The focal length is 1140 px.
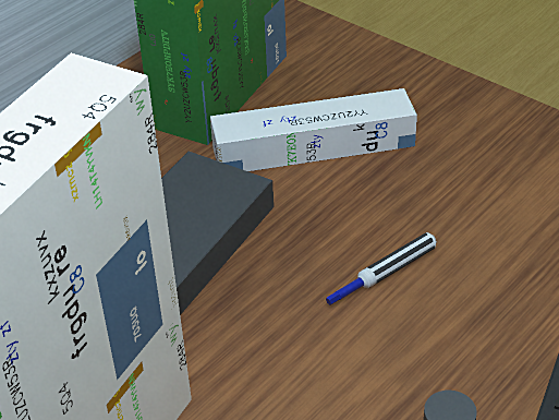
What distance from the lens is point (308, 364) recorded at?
33.75 inches

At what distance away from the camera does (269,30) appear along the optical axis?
111.4cm

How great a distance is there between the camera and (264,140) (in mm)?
1012

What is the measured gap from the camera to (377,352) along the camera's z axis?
86.4cm

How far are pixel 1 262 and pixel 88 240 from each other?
76 mm

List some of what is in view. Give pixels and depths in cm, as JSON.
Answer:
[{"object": "box", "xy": [26, 302], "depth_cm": 60.4}, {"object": "screwdriver", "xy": [387, 266], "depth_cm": 91.4}]

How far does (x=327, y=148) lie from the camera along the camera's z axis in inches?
40.65

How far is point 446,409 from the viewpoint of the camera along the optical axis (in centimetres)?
65.0

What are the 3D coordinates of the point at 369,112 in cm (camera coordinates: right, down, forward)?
(8.2, -8.8, 103.0)

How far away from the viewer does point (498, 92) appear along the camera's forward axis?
111.1 cm

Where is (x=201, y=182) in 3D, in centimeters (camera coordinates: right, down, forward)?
(-6.7, -2.3, 97.3)

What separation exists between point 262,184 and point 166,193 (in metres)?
0.081

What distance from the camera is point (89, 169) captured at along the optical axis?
0.621 metres
